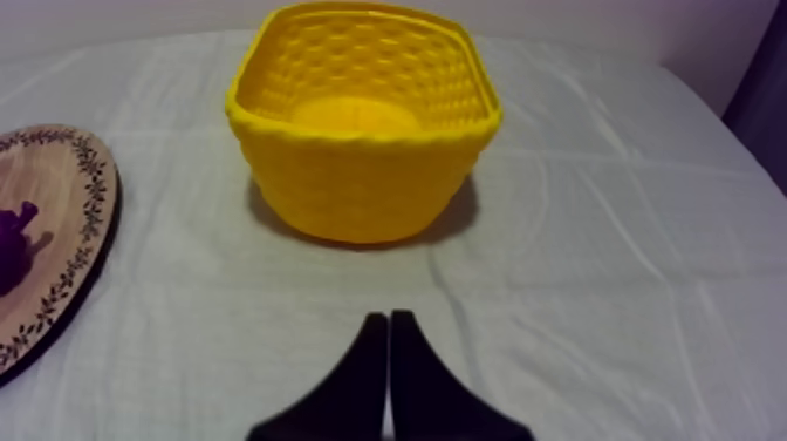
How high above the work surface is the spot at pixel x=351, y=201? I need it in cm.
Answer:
5.4 centimetres
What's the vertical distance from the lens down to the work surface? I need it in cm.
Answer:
26.2 centimetres
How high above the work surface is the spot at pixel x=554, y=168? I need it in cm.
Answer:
0.0 centimetres
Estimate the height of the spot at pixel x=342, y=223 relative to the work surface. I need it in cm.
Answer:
2.9 centimetres
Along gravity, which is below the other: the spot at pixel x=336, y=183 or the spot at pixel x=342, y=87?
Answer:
the spot at pixel x=342, y=87
